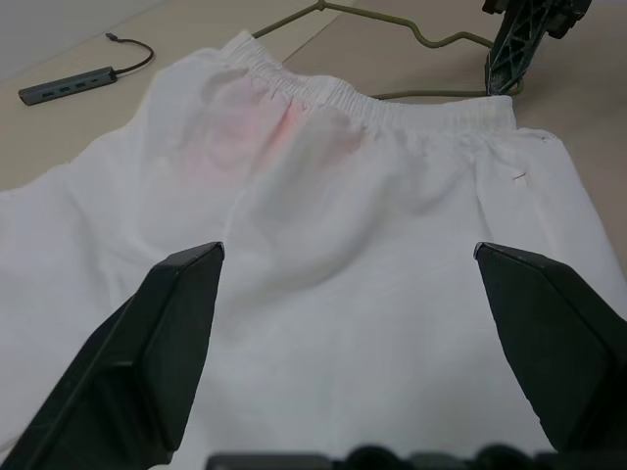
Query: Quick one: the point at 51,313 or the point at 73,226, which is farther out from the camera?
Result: That would be the point at 73,226.
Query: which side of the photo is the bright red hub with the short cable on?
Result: the hub with the short cable is on the left, but it's dark grey rather than bright red.
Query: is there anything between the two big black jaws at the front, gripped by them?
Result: no, the jaws are wide open and don't seem to be gripping anything.
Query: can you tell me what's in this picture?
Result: a white garment with an elastic waistband is spread out on a beige surface in front of a black gripper, with a bent green wire, another black device and a small grey hub with a short cable behind it.
